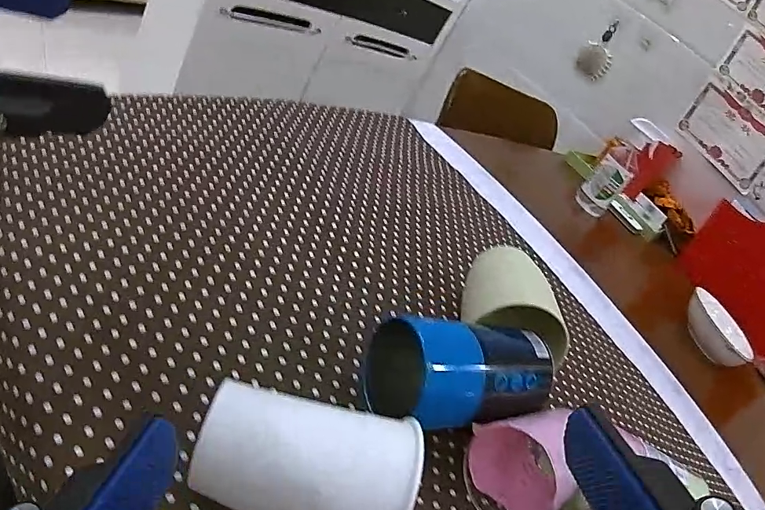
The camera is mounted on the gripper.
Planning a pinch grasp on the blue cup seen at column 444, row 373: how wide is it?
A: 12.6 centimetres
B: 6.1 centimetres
B

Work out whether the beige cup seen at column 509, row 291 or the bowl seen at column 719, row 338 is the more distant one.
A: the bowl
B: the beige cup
A

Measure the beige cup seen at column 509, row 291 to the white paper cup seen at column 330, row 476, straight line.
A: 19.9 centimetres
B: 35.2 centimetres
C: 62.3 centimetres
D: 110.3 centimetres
A

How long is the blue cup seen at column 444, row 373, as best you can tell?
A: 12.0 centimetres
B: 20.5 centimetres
A

